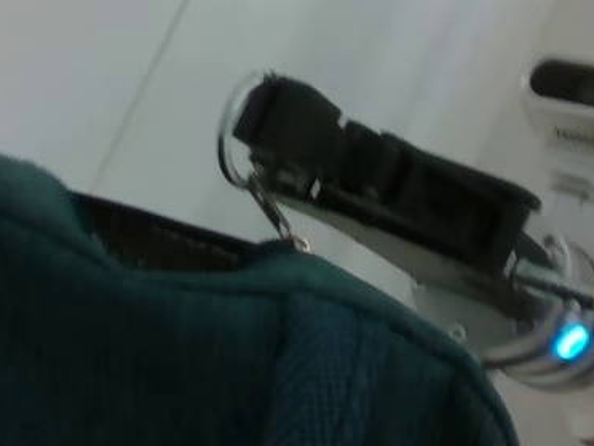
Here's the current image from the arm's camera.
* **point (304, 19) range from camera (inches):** 36.1
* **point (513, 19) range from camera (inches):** 61.3
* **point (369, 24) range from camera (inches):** 41.6
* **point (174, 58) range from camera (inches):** 29.7
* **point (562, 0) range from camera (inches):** 69.0
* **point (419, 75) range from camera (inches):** 50.1
